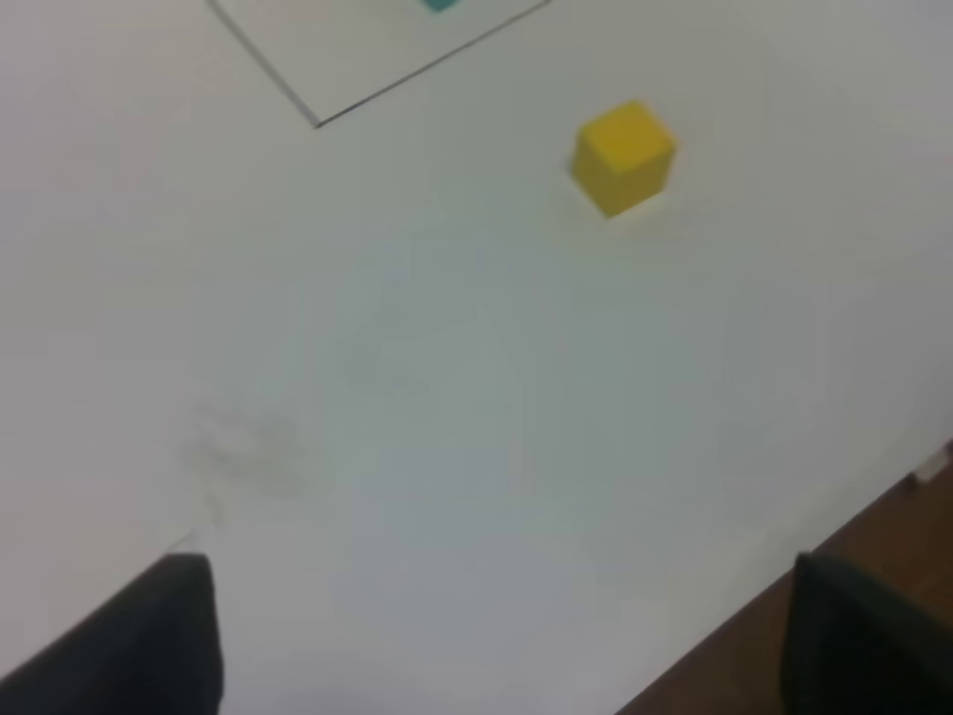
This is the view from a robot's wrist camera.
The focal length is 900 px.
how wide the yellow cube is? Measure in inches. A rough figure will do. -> approximately 2 inches
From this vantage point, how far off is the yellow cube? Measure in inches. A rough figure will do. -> approximately 19 inches
